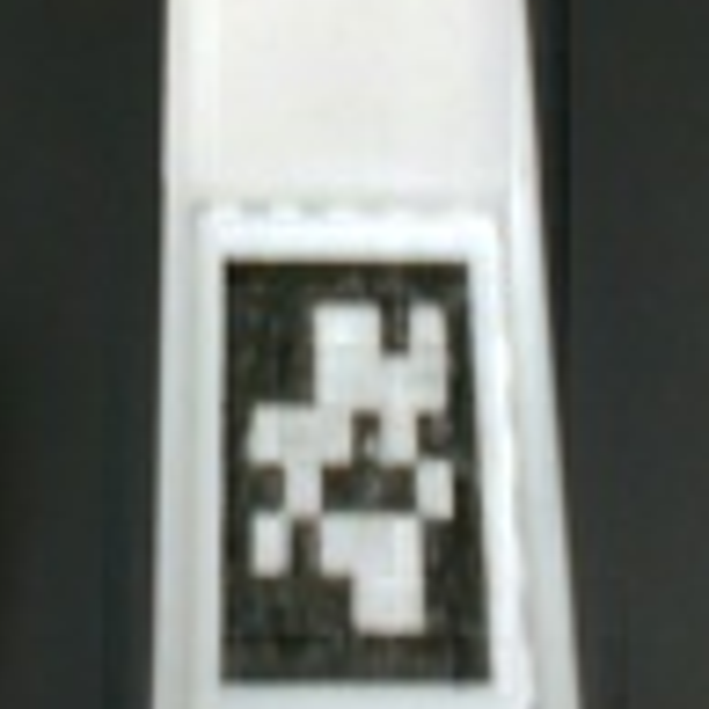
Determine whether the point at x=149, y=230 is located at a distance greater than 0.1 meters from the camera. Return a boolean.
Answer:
True
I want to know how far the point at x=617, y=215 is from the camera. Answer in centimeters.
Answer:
23.5
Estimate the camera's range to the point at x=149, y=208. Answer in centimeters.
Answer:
22.4
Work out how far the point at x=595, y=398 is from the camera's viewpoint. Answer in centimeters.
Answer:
23.0
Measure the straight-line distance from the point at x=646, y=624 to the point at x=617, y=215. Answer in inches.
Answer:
1.8
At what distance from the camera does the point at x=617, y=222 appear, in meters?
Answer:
0.234
